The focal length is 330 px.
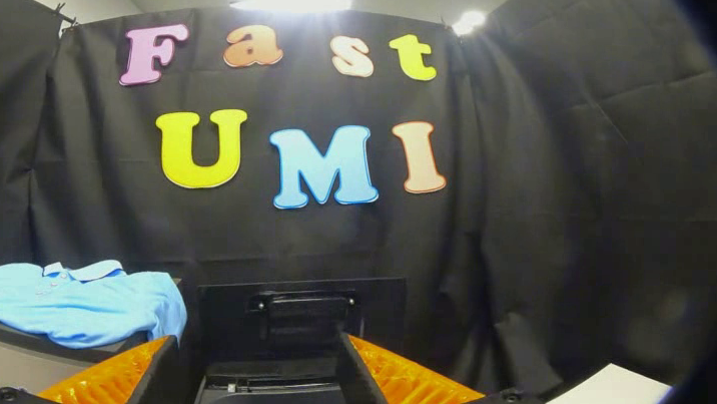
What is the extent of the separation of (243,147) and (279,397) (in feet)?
2.978

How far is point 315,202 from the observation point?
3.581 ft

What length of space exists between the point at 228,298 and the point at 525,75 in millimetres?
1273

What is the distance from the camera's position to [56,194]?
732mm

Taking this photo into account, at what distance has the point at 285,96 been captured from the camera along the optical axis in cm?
110.9

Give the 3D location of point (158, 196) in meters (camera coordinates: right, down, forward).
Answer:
(-0.656, -0.023, 0.943)

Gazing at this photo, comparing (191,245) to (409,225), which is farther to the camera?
(409,225)

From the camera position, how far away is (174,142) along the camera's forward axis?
0.987 metres

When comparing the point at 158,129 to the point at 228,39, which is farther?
the point at 228,39

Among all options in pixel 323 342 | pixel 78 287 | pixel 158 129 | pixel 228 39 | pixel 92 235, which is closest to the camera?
pixel 78 287

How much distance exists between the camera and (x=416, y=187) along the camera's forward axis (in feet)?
3.870

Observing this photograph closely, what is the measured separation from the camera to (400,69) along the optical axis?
1266 millimetres

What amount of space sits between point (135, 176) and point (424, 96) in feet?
3.747

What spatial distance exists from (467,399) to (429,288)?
1.129m

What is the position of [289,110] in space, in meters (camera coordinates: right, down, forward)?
(-0.229, -0.373, 1.107)

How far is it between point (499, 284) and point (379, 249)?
45.5 centimetres

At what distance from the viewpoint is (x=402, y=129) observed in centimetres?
120.2

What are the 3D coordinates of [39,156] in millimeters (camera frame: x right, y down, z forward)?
(-1043, -196, 701)

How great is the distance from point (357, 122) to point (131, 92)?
0.857 meters

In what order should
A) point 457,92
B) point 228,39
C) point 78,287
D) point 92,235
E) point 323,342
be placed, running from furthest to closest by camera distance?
point 457,92
point 228,39
point 92,235
point 323,342
point 78,287

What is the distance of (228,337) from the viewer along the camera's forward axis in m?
0.453

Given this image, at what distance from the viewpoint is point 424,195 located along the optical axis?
3.898 ft

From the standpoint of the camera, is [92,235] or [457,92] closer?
[92,235]
